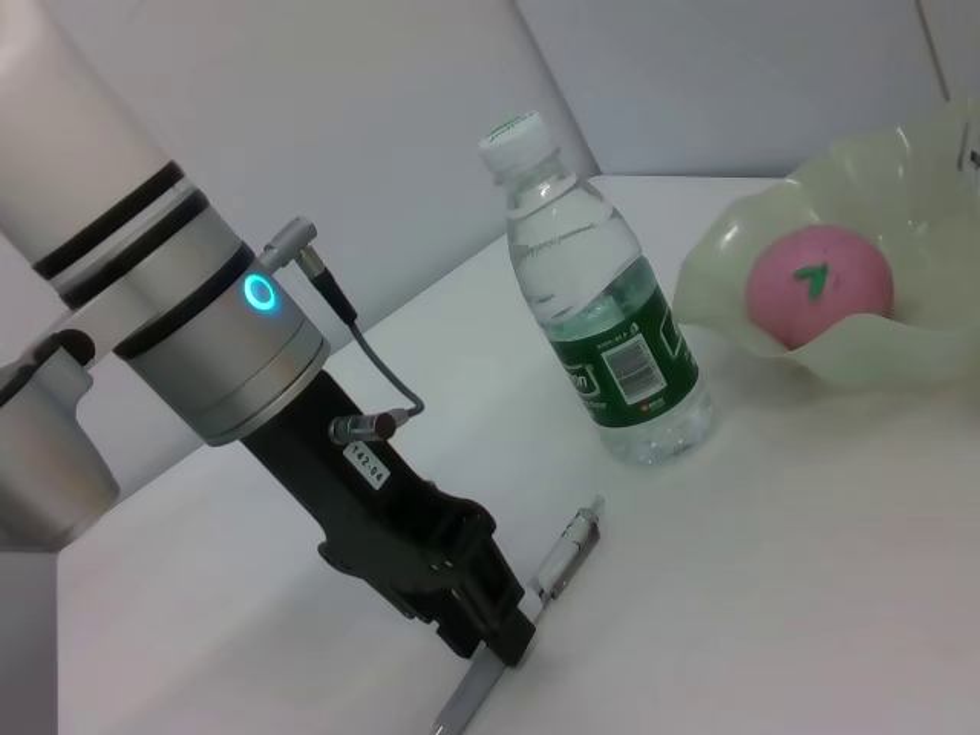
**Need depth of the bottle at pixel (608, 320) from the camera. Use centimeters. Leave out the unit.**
41.9

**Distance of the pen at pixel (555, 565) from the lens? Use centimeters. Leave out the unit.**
42.0

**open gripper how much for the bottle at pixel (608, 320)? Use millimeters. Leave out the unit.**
58

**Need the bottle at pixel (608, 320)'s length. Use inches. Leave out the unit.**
7.0

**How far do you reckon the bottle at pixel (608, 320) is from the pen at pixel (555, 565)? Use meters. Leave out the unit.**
0.114

